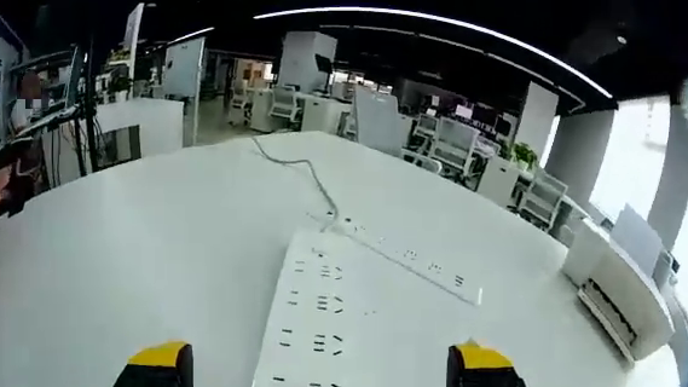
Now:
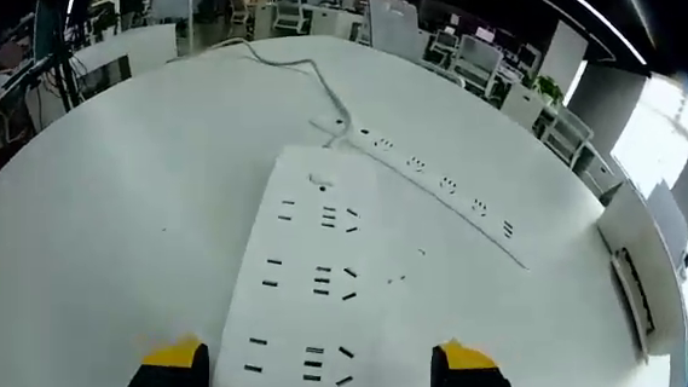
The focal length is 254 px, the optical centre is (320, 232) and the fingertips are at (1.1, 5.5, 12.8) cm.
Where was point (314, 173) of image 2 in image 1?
[315, 246]
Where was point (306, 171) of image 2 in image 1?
[309, 245]
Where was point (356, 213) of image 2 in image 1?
[341, 269]
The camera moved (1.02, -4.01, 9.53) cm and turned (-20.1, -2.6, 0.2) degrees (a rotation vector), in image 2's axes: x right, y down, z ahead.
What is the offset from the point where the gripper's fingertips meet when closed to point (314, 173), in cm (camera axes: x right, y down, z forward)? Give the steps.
Same point in image 1: (315, 246)
Lens distortion: small
Corrected for the turn = (315, 246) rotated by (20.1, 2.6, -0.2) degrees = (327, 155)
Parallax in y = 155 - 173 = -18 px
Pixels from centre = 155 - 232 = -77 px
Depth = (focal length · move down - pixels from centre · move ahead) / parallax = (254 · (-4.01) - (-77) · 9.53) / (-18) = (-1018.54 - (-733.81)) / (-18) = -284.73 / (-18) = 15.8 cm
Right of the camera = (x - centre x) · depth / focal length = (314 - 320) · 15.8 / 254 = -0.4 cm
Down from the camera = (y - centre y) · depth / focal length = (173 - 232) · 15.8 / 254 = -3.7 cm
Offset = (right, down, depth) - fingertips = (-0.4, -3.7, 15.8) - (1.1, 5.5, 12.8) = (-1.5, -9.2, 3.0) cm
Is that point where the fingertips would close? no
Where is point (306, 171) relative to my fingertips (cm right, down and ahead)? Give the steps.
Same point in image 1: (309, 245)
Lens distortion: small
Corrected for the turn = (309, 245) rotated by (20.1, 2.6, -0.2) degrees = (320, 154)
Parallax in y = 154 - 171 = -17 px
Pixels from centre = 154 - 232 = -78 px
Depth = (focal length · move down - pixels from centre · move ahead) / parallax = (254 · (-4.01) - (-78) · 9.53) / (-17) = (-1018.54 - (-743.34)) / (-17) = -275.2 / (-17) = 16.2 cm
Right of the camera = (x - centre x) · depth / focal length = (306 - 320) · 16.2 / 254 = -0.9 cm
Down from the camera = (y - centre y) · depth / focal length = (171 - 232) · 16.2 / 254 = -3.9 cm
Offset = (right, down, depth) - fingertips = (-0.9, -3.9, 16.2) - (1.1, 5.5, 12.8) = (-2.0, -9.4, 3.4) cm
Is that point where the fingertips would close? no
